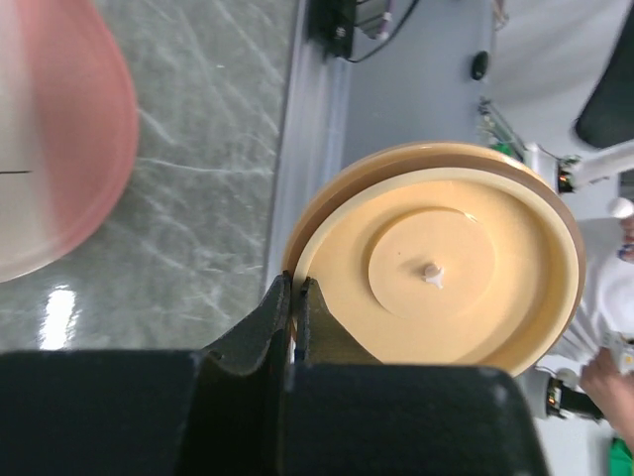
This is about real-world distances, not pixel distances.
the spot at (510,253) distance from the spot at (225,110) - 27.1 cm
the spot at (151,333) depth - 29.1 cm
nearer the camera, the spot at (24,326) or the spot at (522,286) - the spot at (522,286)
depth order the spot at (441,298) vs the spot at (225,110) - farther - the spot at (225,110)
